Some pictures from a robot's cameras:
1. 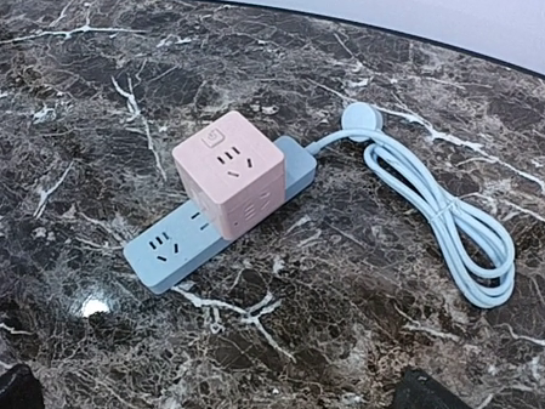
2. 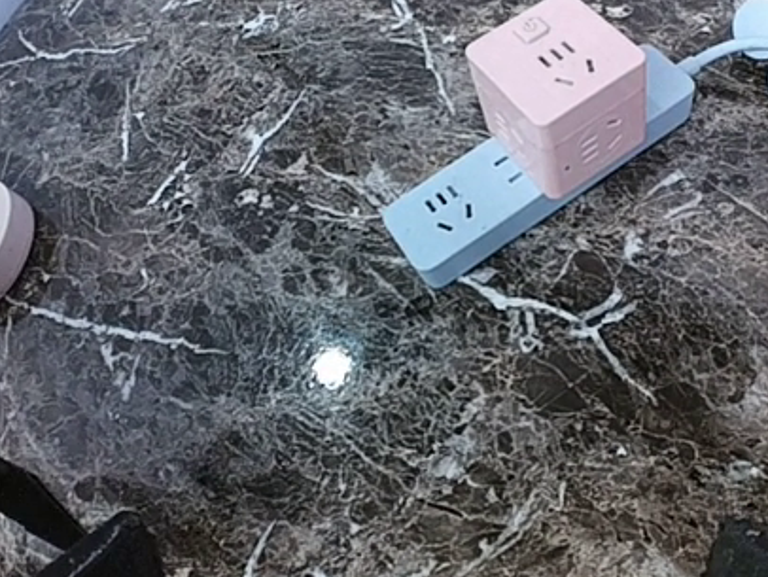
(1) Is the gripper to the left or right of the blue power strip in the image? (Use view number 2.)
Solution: left
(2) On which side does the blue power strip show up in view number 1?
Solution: left
